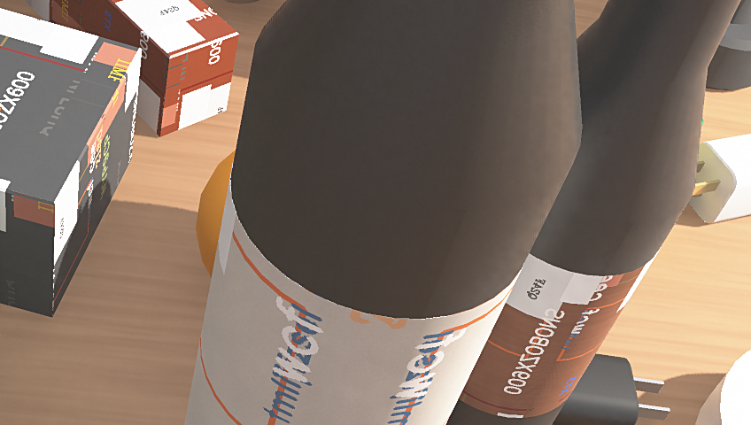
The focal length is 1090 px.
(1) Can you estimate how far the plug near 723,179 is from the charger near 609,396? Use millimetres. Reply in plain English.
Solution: As the crow flies, the charger near 609,396 to the plug near 723,179 is 148 mm.
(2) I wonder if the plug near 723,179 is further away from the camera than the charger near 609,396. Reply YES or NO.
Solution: YES
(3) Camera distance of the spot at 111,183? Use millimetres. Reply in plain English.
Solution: From where the picture was taken, the spot at 111,183 is about 440 mm away.
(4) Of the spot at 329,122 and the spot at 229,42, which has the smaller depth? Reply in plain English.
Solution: The spot at 329,122 and the spot at 229,42 differ in depth, and the closer of them is the spot at 329,122.
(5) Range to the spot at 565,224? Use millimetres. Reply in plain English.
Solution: The scene depth at the spot at 565,224 is 305 mm.
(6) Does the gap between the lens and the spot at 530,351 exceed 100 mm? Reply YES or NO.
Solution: YES
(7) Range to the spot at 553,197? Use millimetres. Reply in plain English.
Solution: The spot at 553,197 appears at a camera distance of 241 mm.
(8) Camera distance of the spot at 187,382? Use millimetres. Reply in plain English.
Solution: By my estimate, the spot at 187,382 is 397 mm from the camera.
